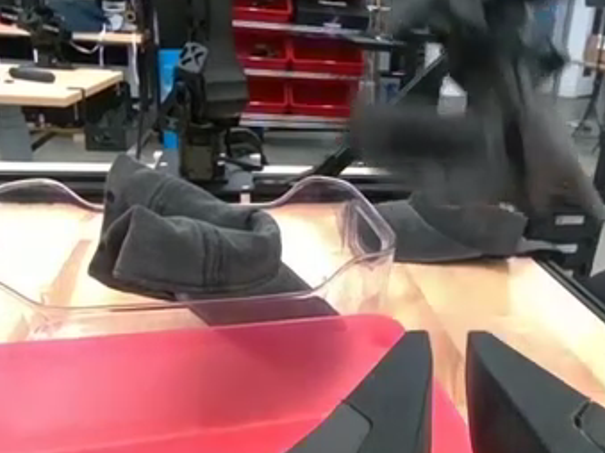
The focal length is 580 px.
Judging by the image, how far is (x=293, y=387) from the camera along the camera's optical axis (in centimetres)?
33.7

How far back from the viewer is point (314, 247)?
0.626 metres

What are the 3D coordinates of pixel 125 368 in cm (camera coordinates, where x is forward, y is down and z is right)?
(31.6, 7.5, -9.1)

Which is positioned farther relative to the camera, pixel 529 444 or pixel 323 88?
pixel 323 88

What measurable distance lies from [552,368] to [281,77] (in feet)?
11.918

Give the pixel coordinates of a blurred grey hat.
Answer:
(480,91)

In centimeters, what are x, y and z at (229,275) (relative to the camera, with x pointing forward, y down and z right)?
(38.2, 3.2, -4.5)

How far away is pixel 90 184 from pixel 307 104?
10.421 ft

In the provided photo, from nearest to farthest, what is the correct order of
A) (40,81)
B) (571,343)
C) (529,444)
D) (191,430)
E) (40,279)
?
(529,444), (191,430), (571,343), (40,279), (40,81)

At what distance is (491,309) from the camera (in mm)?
503

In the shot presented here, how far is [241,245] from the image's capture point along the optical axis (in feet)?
1.252

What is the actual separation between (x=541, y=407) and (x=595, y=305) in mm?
508

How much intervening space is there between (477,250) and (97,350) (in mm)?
420

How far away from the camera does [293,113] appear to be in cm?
391.0

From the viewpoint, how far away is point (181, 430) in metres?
0.333

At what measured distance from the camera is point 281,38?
3804 millimetres

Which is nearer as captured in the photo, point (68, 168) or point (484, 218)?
point (484, 218)

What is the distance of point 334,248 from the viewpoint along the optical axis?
0.621m
